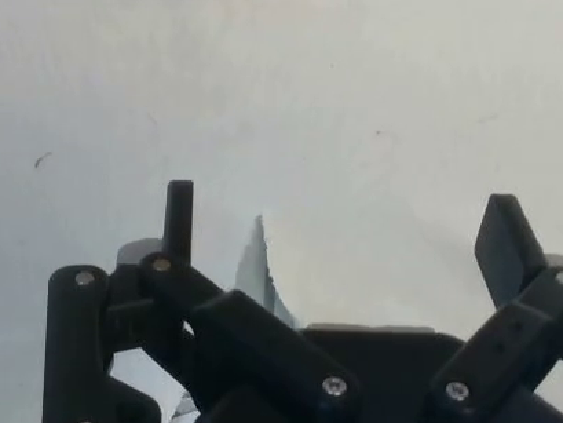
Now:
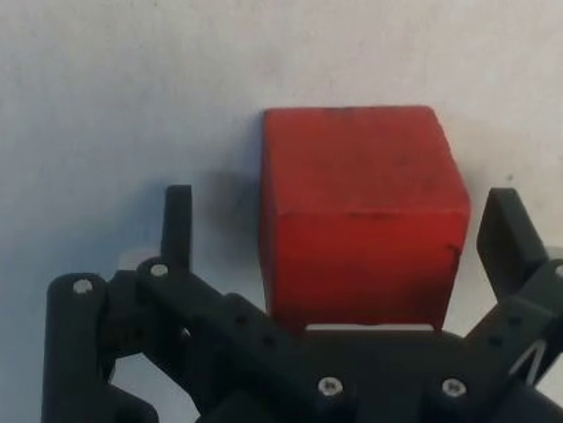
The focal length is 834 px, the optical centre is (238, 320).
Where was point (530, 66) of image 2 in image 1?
out of view
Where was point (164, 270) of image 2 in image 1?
moved
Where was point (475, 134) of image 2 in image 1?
out of view
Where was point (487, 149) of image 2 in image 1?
out of view
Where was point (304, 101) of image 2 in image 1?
out of view
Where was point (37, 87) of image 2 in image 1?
out of view
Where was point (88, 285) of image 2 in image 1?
moved
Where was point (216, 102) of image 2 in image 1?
out of view
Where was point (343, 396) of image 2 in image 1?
moved
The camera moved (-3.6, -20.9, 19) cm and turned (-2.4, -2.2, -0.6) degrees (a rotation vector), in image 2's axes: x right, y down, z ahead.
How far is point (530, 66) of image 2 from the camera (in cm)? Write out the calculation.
In image 1: out of view, so can't triangulate
Depth by eye ≈ 23.5 cm
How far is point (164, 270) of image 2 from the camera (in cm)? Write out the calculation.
In image 1: it moved, so can't triangulate
Depth by eye ≈ 18.0 cm
